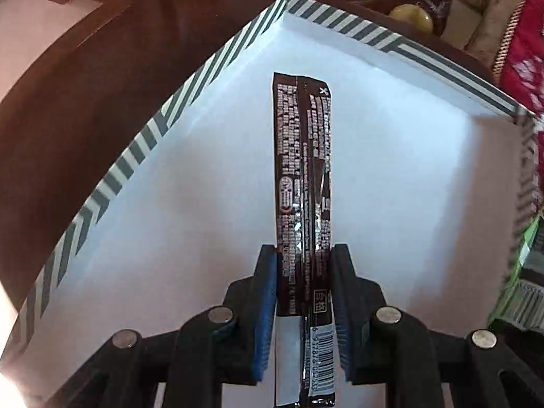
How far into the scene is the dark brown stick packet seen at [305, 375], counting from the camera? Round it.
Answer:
Approx. 10 centimetres.
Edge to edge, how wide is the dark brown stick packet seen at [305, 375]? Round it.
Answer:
Approx. 2 centimetres.
